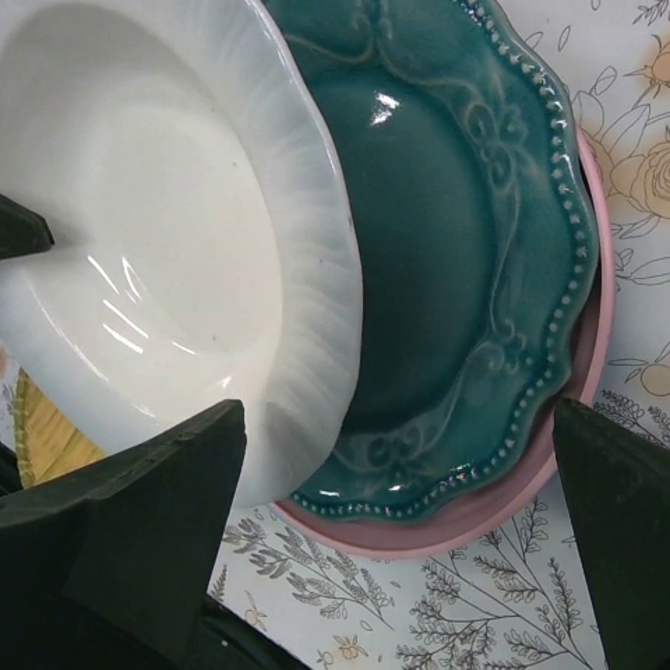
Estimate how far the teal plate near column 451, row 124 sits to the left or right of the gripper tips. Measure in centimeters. Approximately 1.7 centimeters right.
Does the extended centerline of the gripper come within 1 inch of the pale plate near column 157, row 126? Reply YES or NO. NO
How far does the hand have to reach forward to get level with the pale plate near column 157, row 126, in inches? Roughly 3.1 inches.
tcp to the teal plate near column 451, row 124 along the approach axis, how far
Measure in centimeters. I'd say 9.0 centimeters.
